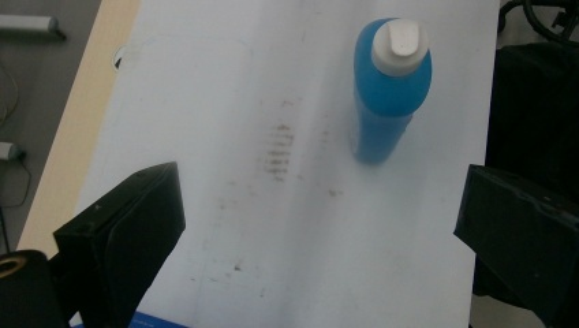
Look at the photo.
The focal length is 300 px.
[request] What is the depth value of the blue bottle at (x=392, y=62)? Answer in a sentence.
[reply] The z-distance from the camera to the blue bottle at (x=392, y=62) is 0.177 meters.
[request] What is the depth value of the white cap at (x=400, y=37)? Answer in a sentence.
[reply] The z-distance from the camera to the white cap at (x=400, y=37) is 0.169 meters.
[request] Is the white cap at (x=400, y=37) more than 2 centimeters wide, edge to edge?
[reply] yes
